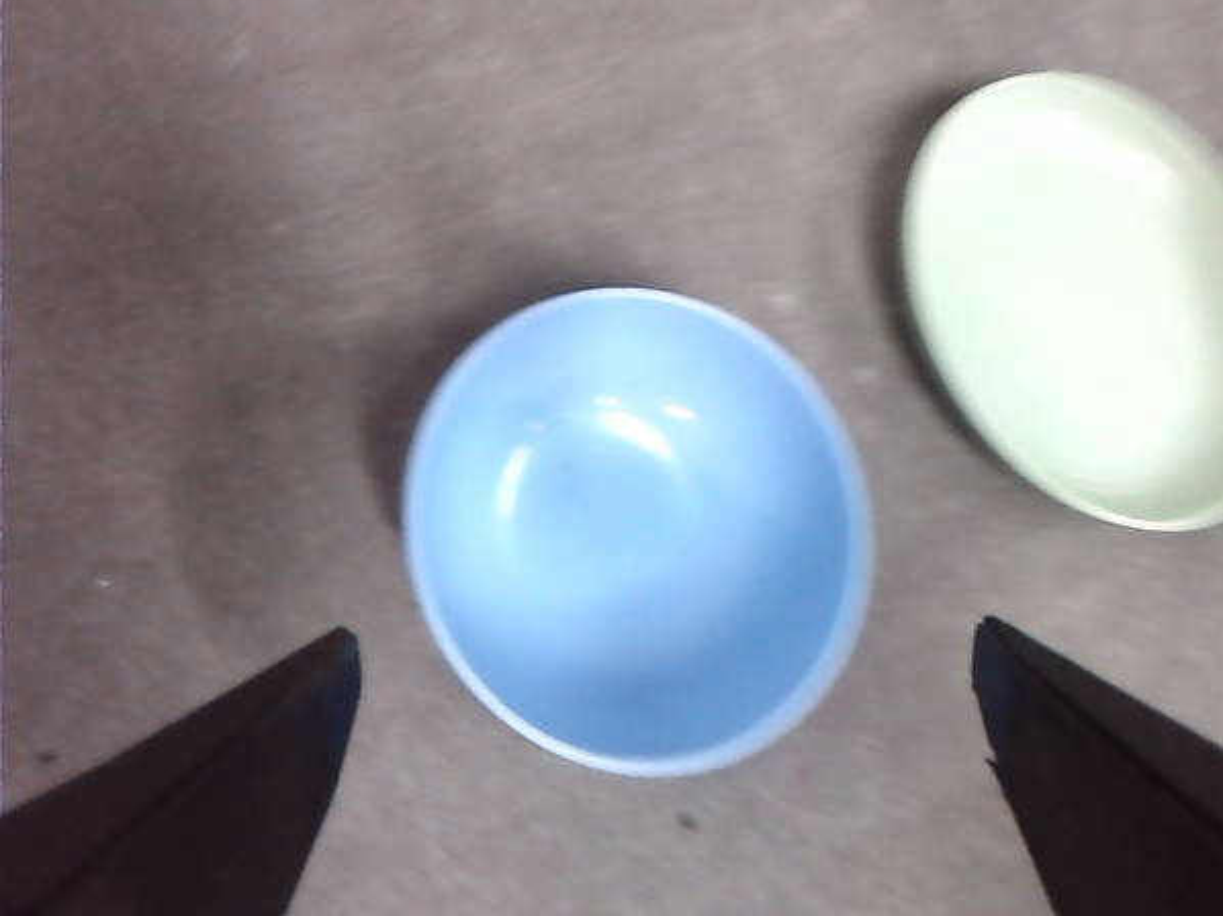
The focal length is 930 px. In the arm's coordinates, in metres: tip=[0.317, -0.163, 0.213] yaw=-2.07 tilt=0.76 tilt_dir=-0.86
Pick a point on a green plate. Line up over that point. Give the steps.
Green plate: pixel (1101, 301)
Spot straight below the gripper: (516, 701)
Offset right in the picture ≈ 0.262 m
Offset up in the picture ≈ 0.176 m
Picture right, in the arm's axes = (cos(yaw), sin(yaw)) = (cos(-2.07), sin(-2.07)) = (-0.479, -0.878)
Picture up, in the arm's axes = (-sin(yaw), cos(yaw)) = (0.878, -0.479)
Move = offset right * picture right + offset up * picture up = 0.262 * (-0.479, -0.878) + 0.176 * (0.878, -0.479) = (0.029, -0.314) m
New position = tip + move = (0.317, -0.163) + (0.029, -0.314) = (0.346, -0.477) m
Length of the move = sqrt(0.029^2 + (-0.314)^2) = 0.315 m
Lined up before moving (within 0.02 m)? 0.315 >= 0.02, so no
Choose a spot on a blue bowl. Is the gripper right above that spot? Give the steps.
Blue bowl: pixel (639, 516)
Spot straight below the gripper: (516, 701)
Offset right in the picture ≈ 0.044 m
Offset up in the picture ≈ 0.061 m
Picture right, in the arm's axes = (cos(yaw), sin(yaw)) = (cos(-2.07), sin(-2.07)) = (-0.479, -0.878)
Picture up, in the arm's axes = (-sin(yaw), cos(yaw)) = (0.878, -0.479)
Move = offset right * picture right + offset up * picture up = 0.044 * (-0.479, -0.878) + 0.061 * (0.878, -0.479) = (0.032, -0.068) m
New position = tip + move = (0.317, -0.163) + (0.032, -0.068) = (0.349, -0.231) m
Length of the move = sqrt(0.032^2 + (-0.068)^2) = 0.075 m
Lined up (within 0.02 m)? 0.075 >= 0.02, so no
